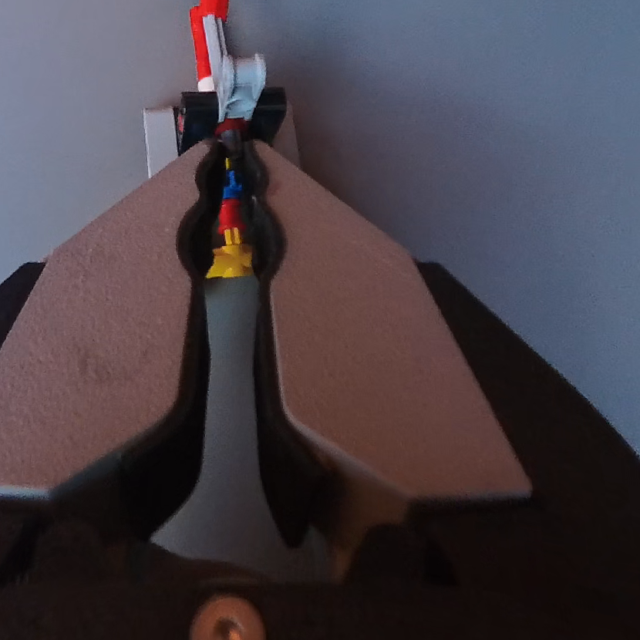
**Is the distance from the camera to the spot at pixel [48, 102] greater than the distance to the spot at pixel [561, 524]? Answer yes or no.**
yes

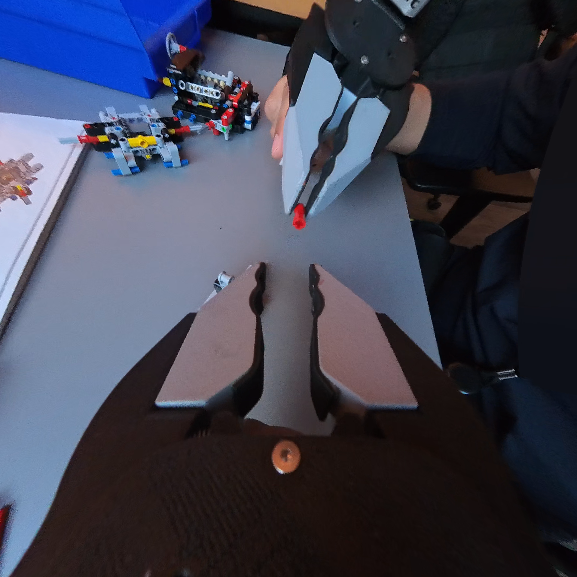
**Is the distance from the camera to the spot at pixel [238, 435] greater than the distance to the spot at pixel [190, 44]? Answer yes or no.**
no

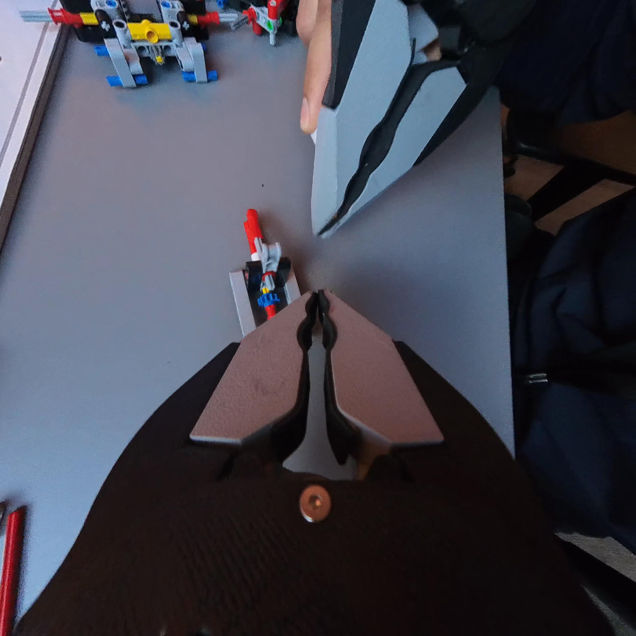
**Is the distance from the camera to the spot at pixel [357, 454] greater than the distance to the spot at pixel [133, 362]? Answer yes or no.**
no

